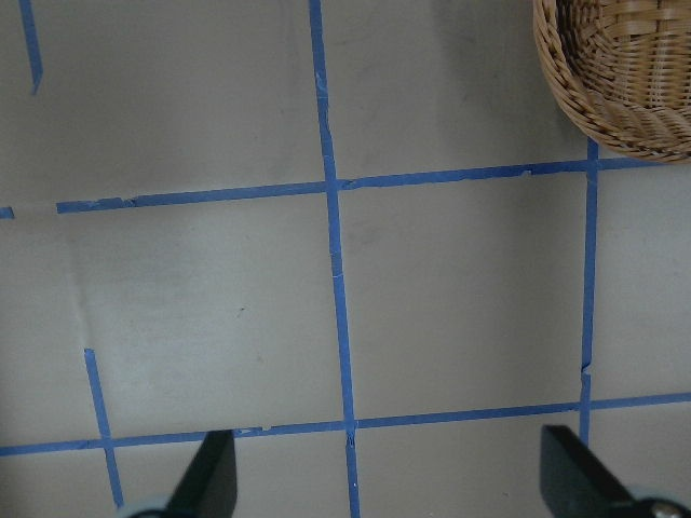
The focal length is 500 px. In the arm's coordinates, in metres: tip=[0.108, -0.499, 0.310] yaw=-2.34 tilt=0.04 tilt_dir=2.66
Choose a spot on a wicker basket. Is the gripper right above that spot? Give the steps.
Wicker basket: pixel (615, 56)
Where the gripper would land: (357, 271)
Error right in the image: about 0.221 m
Error up in the image: about 0.181 m
Image right, in the arm's axes = (cos(yaw), sin(yaw)) = (cos(-2.34), sin(-2.34)) = (-0.696, -0.718)
Image up, in the arm's axes = (-sin(yaw), cos(yaw)) = (0.718, -0.696)
Move = error right * image right + error up * image up = 0.221 * (-0.696, -0.718) + 0.181 * (0.718, -0.696) = (-0.024, -0.285) m
Goal = tip + move = (0.108, -0.499) + (-0.024, -0.285) = (0.084, -0.784) m
Distance to move = sqrt((-0.024)^2 + (-0.285)^2) = 0.286 m
Lined up (within 0.02 m)? 0.286 >= 0.02, so no
